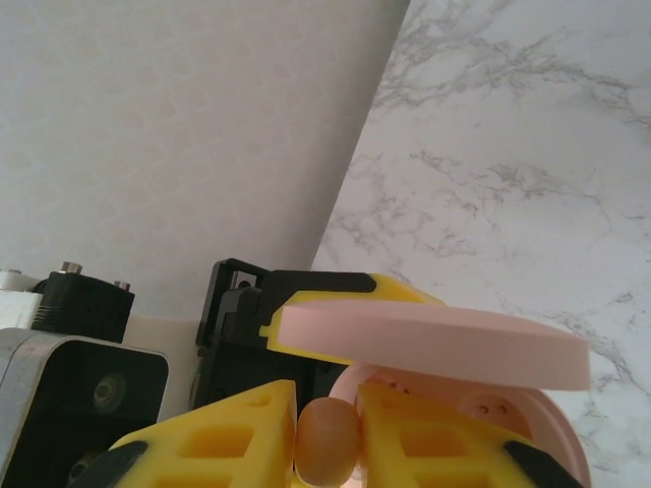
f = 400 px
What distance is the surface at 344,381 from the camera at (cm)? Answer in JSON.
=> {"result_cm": 10.5}
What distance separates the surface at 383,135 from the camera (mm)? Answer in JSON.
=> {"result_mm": 654}
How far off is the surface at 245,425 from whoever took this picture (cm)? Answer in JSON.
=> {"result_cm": 7.0}
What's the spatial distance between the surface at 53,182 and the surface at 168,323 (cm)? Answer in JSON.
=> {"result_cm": 51.3}
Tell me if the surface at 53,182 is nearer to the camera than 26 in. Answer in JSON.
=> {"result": true}
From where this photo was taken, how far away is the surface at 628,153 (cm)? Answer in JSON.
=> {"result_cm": 36.3}
